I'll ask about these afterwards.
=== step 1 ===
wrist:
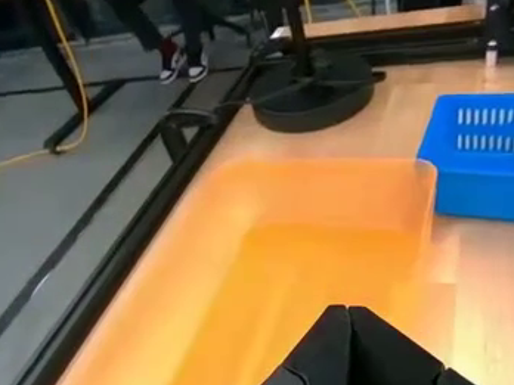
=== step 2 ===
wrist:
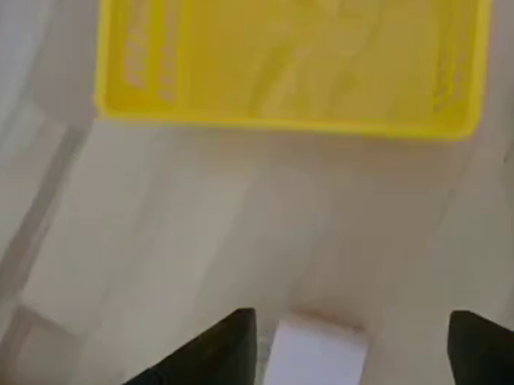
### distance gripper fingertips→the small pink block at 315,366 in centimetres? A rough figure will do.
About 12 cm from the small pink block at 315,366.

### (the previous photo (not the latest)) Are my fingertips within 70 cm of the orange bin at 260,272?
yes

